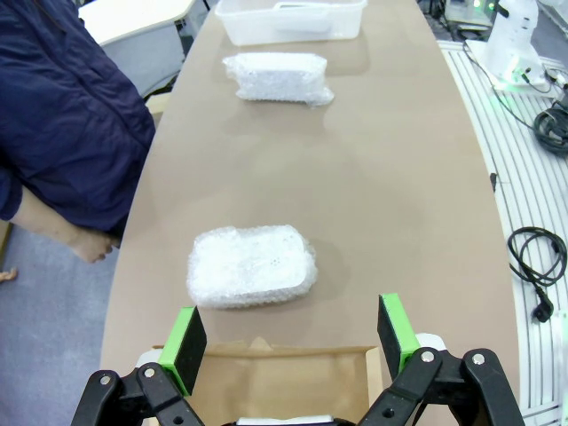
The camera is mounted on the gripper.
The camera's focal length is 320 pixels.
closest to cam between the spot at pixel column 323, row 96 and the open brown cardboard box seen at column 280, row 389? the open brown cardboard box seen at column 280, row 389
Estimate how far from the lens the spot at pixel column 461, row 144 is. (Unit: inches) No need to be exact. 19 inches
How far is the spot at pixel column 461, row 144 to the open brown cardboard box seen at column 280, row 389 in inches? No need to be exact. 19 inches
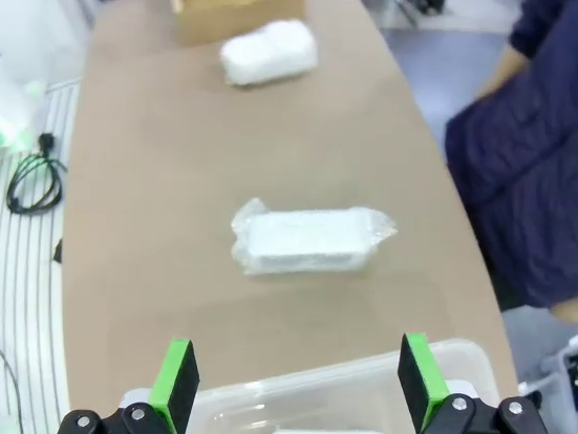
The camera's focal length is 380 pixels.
closest to cam between the spot at pixel column 206, row 318 and the spot at pixel column 505, row 42? the spot at pixel column 206, row 318
Estimate how far from the lens the spot at pixel column 261, row 260 is. (Unit: inches) No need to be exact. 17 inches
How far is the spot at pixel column 505, row 42 to the spot at pixel column 261, row 260 in inches? No need to be exact. 102 inches
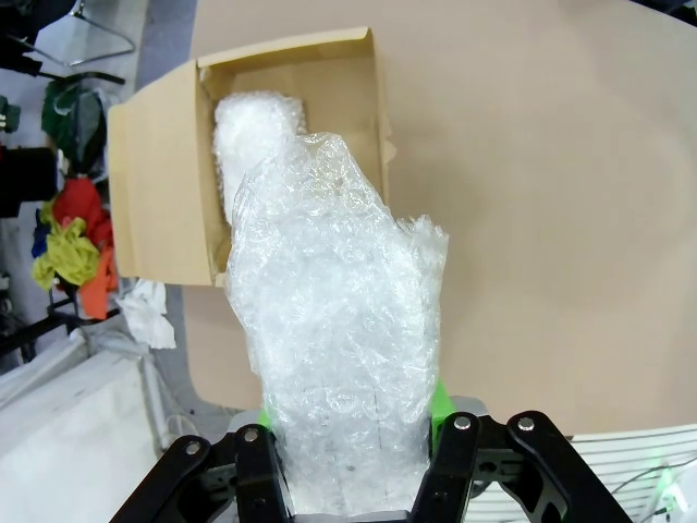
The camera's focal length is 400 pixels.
closest to cam between the spot at pixel column 325, row 439 and the spot at pixel column 635, row 41? the spot at pixel column 325, row 439
Estimate how far from the lens the box seen at column 164, row 185 is. (Unit: inches) No need to be exact. 16 inches
How far is the spot at pixel column 325, row 439 to the spot at pixel column 399, row 199 in inches? No need to be exact. 14 inches
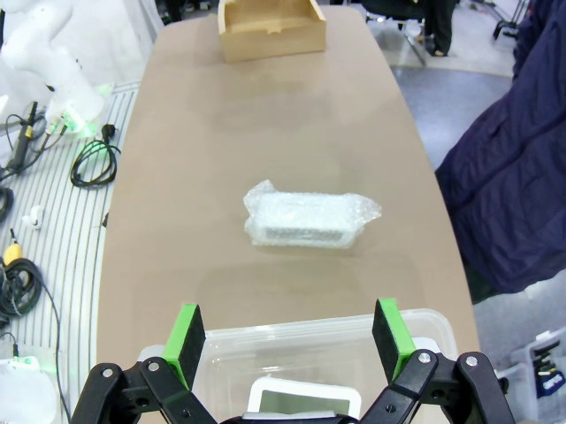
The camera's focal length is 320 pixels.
closest to cam between the spot at pixel column 450, row 291 and the tub seen at column 230, row 349? the tub seen at column 230, row 349
Estimate how far from the lens the spot at pixel column 459, row 321 is. (Unit: inches) No need to be exact. 17 inches
How far is the spot at pixel column 531, row 361 to the spot at pixel column 463, row 54 in inches? No need to be exact. 91 inches
